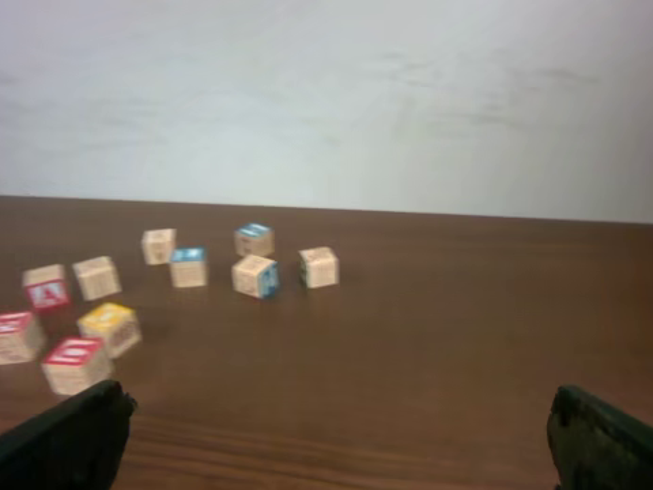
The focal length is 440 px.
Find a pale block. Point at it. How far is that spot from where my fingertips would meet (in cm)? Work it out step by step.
Where the fingertips would meet: pixel (335, 406), depth ≈ 9.5 cm
Pale block: pixel (109, 324), depth ≈ 35.6 cm
Forward = object depth − fingertip depth = 35.6 − 9.5 = 26.1 cm
Right of the fingertips ≈ -18.4 cm
Down from the fingertips ≈ 3.1 cm
Total distance = √(forward² + right² + down²) = √(26.1² + (-18.4)² + 3.1²) = 32.1 cm
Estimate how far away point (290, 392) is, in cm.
33.2
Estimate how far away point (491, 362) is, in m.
0.361
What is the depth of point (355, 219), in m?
0.611
